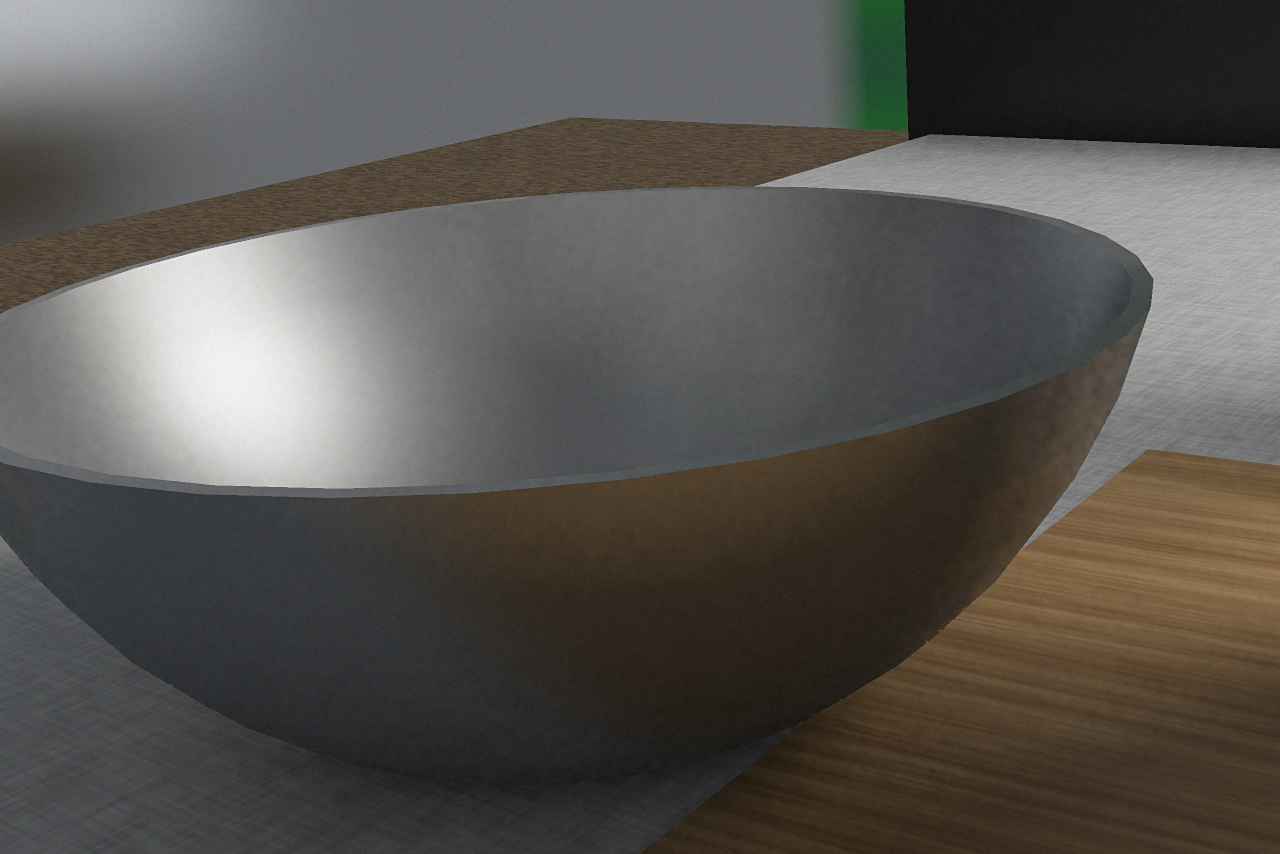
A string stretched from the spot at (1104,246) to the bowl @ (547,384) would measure 121 millimetres.
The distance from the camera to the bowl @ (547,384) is 364 millimetres.
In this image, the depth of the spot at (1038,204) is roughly 651 millimetres.
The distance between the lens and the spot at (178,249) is 4521 millimetres.
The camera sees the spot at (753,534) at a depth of 206 millimetres.
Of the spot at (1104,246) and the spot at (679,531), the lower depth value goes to the spot at (679,531).
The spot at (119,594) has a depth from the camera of 224 millimetres.
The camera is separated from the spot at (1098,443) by 394 millimetres.
